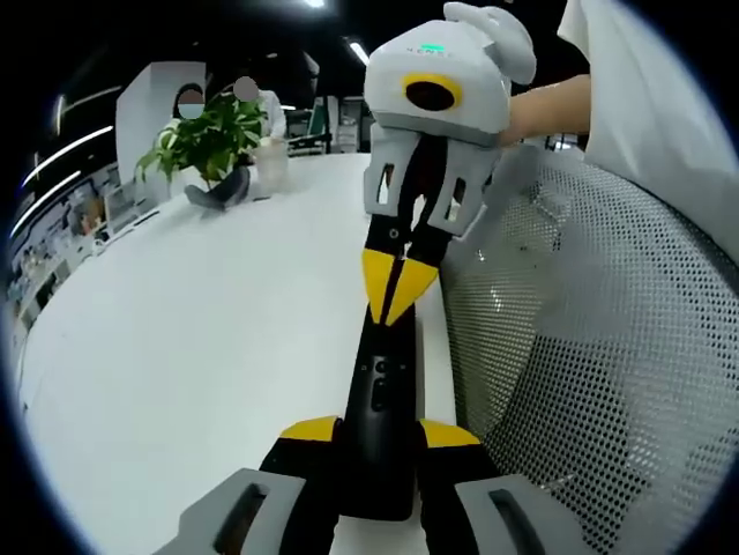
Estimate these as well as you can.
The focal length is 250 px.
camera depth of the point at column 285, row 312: 19.6 cm
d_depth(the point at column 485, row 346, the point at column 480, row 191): 6.3 cm
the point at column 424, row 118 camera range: 10.0 cm
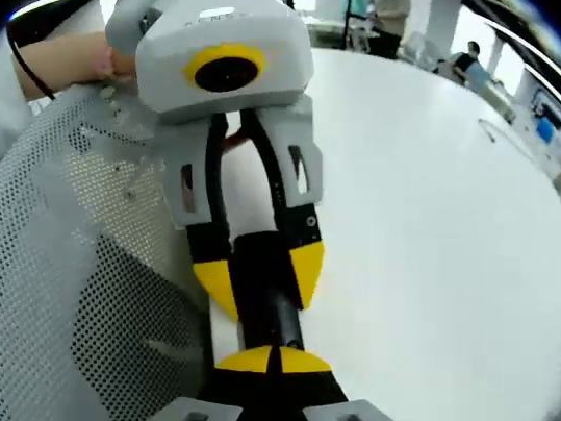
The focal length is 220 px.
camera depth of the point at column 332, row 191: 20.7 cm
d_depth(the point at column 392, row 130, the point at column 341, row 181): 6.7 cm
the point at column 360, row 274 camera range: 15.9 cm
